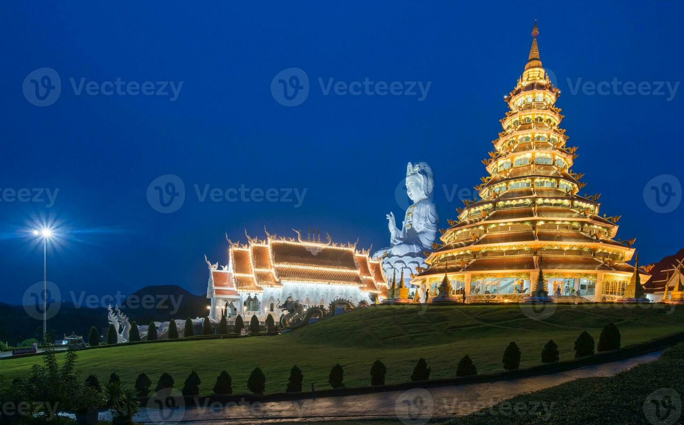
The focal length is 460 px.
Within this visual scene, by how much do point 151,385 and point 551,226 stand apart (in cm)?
3142

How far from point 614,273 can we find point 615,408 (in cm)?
3201

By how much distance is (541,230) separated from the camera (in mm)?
37406

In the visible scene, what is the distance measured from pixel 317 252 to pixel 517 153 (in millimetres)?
25893

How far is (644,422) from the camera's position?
250 inches

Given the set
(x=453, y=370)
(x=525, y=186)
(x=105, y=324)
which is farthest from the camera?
(x=105, y=324)

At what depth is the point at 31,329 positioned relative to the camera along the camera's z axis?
71536mm

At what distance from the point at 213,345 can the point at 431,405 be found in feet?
76.6

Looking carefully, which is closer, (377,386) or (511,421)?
(511,421)

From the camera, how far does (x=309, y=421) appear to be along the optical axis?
1297 centimetres

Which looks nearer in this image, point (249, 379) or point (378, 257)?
point (249, 379)

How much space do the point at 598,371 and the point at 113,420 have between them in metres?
15.3

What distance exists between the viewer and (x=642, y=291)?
3085 centimetres

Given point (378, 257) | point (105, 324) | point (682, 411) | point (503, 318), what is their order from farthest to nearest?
point (105, 324), point (378, 257), point (503, 318), point (682, 411)

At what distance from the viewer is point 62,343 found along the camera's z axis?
47.1 meters

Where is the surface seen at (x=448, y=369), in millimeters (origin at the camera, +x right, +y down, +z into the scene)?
(4134, 6090, 17868)

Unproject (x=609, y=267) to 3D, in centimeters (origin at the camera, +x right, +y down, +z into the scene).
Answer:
(2018, 417, 3467)

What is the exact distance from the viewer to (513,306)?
1145 inches

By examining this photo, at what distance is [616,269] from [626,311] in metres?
8.22

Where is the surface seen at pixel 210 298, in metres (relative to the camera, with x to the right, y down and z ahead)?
(-15.49, 10.12, 54.60)

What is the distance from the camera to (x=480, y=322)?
1074 inches

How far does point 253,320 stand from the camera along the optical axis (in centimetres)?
4248

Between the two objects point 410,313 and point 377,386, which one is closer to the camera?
point 377,386
